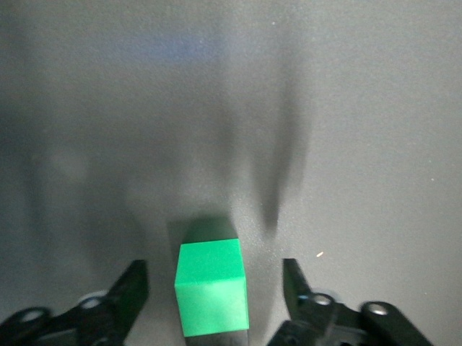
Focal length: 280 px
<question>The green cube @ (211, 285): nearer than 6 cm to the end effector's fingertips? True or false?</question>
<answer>True</answer>
